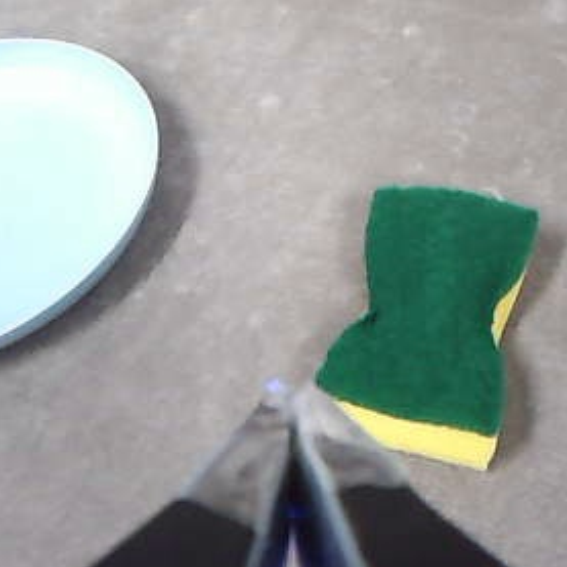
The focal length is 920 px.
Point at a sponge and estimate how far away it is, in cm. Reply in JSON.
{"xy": [412, 371], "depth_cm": 32.2}
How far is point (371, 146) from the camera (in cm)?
43.8
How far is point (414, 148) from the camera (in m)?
0.432
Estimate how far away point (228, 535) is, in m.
0.089
